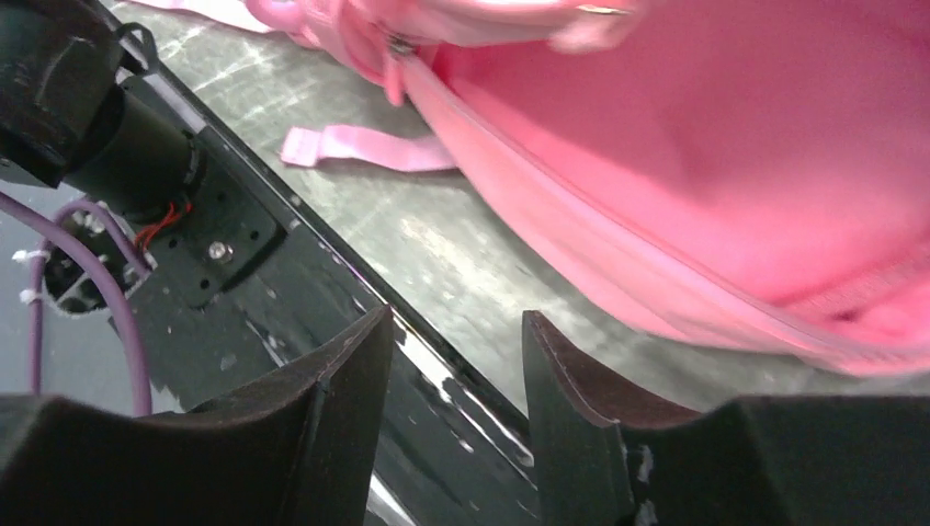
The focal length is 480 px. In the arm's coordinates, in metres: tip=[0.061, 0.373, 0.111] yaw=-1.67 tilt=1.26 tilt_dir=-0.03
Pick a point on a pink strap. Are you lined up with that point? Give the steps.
Pink strap: pixel (343, 141)
Going straight down, the gripper lands at: (505, 369)
Offset right in the image ≈ -0.097 m
Offset up in the image ≈ 0.142 m
Image right, in the arm's axes = (cos(yaw), sin(yaw)) = (cos(-1.67), sin(-1.67)) = (-0.099, -0.995)
Image up, in the arm's axes = (-sin(yaw), cos(yaw)) = (0.995, -0.099)
Move = offset right × image right + offset up × image up = -0.097 × (-0.099, -0.995) + 0.142 × (0.995, -0.099) = (0.151, 0.082) m
Goal = tip + move = (0.061, 0.373) + (0.151, 0.082) = (0.212, 0.455) m
Distance to move = √(0.151² + 0.082²) = 0.172 m
Lined up (within 0.02 m)? 0.172 ≥ 0.02, so no
